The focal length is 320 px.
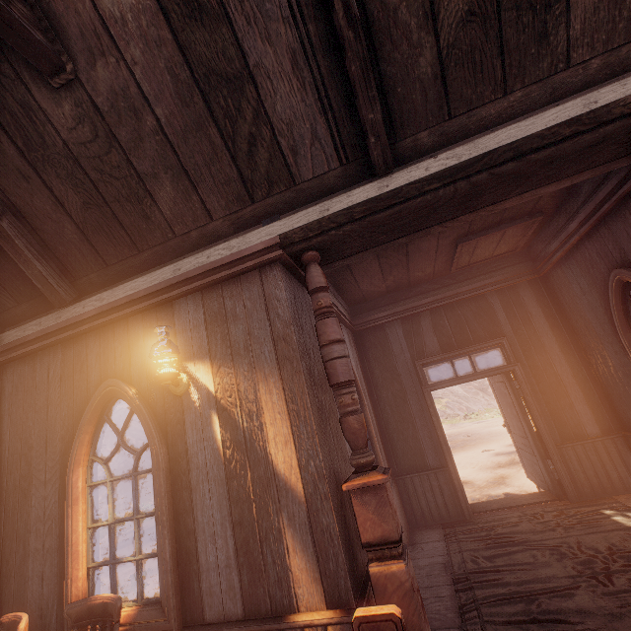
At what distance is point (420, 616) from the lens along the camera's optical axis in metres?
2.19

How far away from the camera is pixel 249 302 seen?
3152mm

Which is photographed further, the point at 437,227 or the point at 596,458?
the point at 596,458

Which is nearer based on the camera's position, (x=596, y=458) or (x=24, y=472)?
(x=24, y=472)

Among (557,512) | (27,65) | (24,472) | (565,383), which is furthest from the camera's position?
(565,383)

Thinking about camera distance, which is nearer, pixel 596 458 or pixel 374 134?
pixel 374 134

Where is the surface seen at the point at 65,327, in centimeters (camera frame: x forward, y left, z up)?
(374, 296, -15)

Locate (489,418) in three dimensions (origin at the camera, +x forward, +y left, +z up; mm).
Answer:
(25484, -14056, -8322)

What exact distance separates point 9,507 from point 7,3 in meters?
4.70

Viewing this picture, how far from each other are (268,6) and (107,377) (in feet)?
12.5

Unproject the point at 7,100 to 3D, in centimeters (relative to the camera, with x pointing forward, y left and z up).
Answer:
(296, 289, 202)

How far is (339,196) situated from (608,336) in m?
4.74

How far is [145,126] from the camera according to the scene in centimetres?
302

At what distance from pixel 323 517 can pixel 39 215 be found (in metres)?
4.24

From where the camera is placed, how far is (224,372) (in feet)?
10.0

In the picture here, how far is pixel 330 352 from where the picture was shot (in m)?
2.83

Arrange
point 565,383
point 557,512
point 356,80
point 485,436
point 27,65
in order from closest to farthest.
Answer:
point 356,80
point 27,65
point 557,512
point 565,383
point 485,436

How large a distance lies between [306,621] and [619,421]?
228 inches

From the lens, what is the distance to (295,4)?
8.36 feet

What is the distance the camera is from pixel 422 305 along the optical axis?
6520 mm

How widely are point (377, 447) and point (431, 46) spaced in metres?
4.84

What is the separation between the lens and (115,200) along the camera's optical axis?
3379mm

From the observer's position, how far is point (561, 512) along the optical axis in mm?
4828
